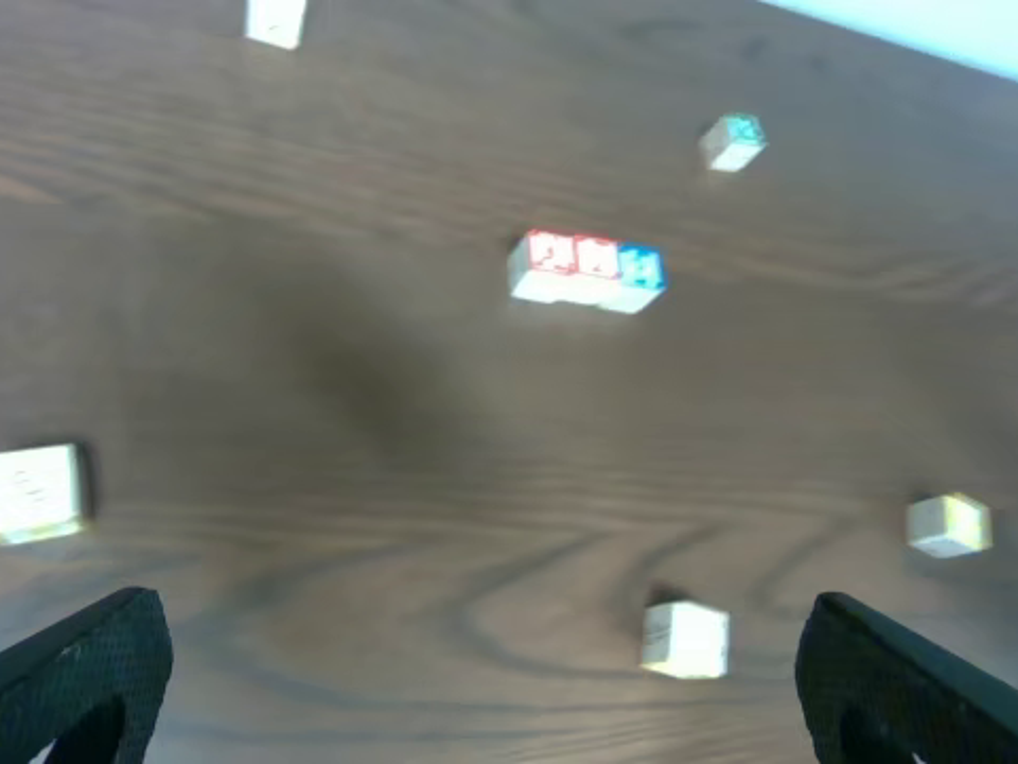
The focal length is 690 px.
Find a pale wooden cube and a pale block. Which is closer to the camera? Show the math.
Pale wooden cube: pixel (734, 141), depth ≈ 53.0 cm
Pale block: pixel (272, 30), depth ≈ 43.2 cm
Comparison: 43.2 < 53.0
Closer: pale block
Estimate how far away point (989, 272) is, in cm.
63.5
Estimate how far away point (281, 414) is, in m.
0.345
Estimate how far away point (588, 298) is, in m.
0.439
